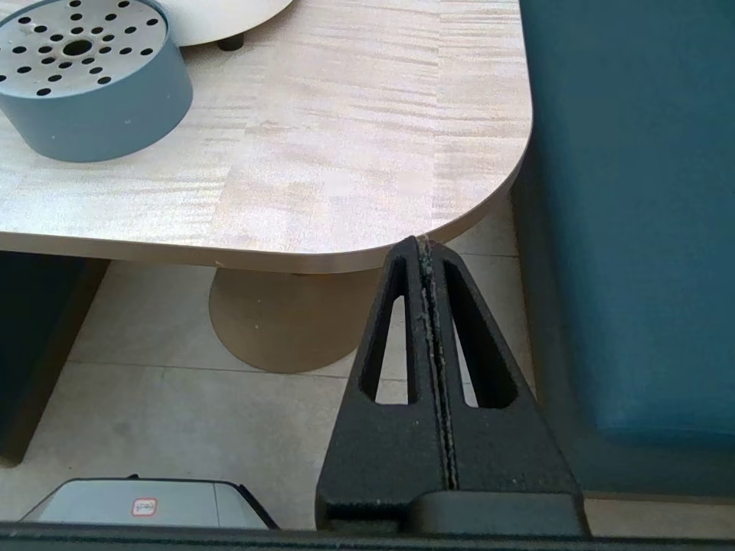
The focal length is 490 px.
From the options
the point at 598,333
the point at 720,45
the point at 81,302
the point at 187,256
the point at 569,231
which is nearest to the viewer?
the point at 187,256

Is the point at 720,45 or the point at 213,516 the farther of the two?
the point at 720,45

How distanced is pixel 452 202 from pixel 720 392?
0.479 m

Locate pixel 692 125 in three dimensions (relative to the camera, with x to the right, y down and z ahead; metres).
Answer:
(0.515, -0.238, 0.768)

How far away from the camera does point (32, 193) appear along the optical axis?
0.317 metres

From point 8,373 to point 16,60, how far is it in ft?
2.401

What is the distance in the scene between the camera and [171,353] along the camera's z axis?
103.2cm

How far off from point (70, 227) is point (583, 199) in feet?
2.144

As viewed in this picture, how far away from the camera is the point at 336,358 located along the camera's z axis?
1004mm

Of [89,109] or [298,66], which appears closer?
[89,109]

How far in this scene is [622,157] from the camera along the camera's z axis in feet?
2.454

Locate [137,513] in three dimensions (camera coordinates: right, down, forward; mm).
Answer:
(-312, 324, 668)

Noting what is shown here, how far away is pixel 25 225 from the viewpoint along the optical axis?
0.994 feet

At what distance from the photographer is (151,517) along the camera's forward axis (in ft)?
2.190

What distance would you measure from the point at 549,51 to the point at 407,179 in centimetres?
75.2

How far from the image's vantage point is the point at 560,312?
705 millimetres

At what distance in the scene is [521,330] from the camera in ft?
3.322

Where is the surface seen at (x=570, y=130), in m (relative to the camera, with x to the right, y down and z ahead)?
(0.327, -0.235, 0.789)

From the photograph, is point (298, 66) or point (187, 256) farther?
point (298, 66)

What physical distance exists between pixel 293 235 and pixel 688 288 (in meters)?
0.570

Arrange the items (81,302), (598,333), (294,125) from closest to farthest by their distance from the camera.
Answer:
(294,125) → (598,333) → (81,302)

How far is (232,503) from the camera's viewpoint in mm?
693

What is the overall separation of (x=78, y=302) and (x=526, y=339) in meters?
0.923
